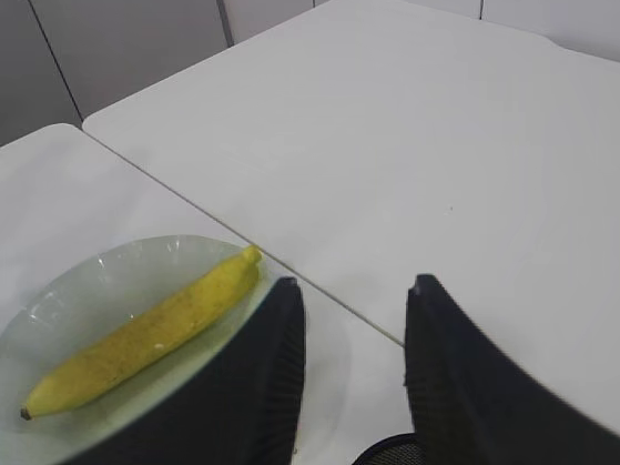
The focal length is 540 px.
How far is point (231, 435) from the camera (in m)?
0.065
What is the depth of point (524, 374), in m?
0.080
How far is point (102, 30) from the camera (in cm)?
135.2
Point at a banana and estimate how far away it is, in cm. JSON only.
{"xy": [145, 337], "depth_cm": 42.8}
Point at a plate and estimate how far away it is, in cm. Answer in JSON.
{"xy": [67, 300], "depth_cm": 45.2}
